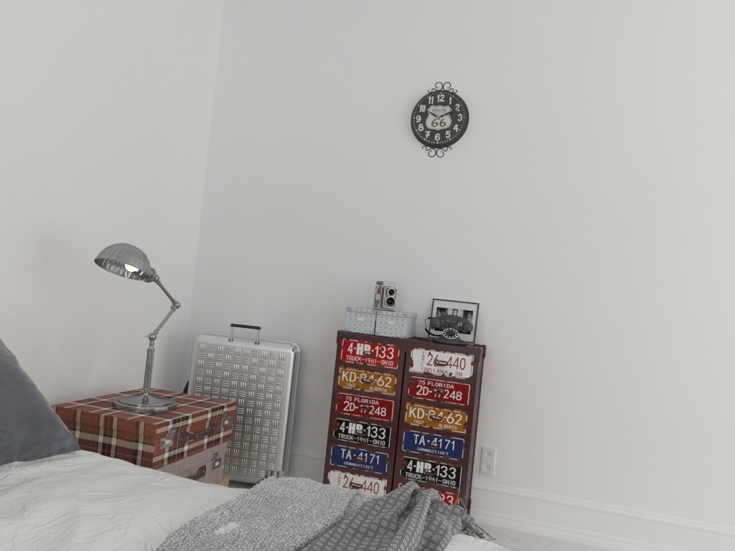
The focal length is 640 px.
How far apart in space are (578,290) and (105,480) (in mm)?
2438

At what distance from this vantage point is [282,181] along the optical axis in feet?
12.5

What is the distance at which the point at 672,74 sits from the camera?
323cm

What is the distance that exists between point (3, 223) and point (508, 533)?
2.76 metres

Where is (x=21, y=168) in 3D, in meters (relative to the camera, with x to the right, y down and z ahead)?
(-1.43, -0.44, 2.63)

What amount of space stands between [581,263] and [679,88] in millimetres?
1002

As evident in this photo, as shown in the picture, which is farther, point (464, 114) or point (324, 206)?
point (324, 206)

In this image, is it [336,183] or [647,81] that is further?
[336,183]

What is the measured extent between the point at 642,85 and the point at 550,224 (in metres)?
0.84

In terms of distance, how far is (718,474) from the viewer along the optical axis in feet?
10.1

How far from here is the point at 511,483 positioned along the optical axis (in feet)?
11.0

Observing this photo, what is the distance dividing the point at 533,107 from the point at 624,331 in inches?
50.1

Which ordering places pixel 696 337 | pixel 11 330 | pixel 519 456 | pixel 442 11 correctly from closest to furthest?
pixel 11 330, pixel 696 337, pixel 519 456, pixel 442 11

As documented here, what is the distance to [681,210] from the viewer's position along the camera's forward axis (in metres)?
3.18

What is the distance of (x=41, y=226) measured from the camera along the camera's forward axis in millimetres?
2762

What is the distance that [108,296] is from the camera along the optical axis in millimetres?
3215

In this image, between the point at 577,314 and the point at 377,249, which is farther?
the point at 377,249

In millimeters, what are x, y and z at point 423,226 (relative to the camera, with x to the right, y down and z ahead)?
(315, -274, 3554)

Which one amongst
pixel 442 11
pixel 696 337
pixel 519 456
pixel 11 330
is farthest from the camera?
pixel 442 11

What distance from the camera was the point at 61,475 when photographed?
1.76 metres

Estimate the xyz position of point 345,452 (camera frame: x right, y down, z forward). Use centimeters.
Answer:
(-11, 92, 332)

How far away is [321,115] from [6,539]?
288 centimetres

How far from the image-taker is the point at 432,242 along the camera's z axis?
11.6 ft
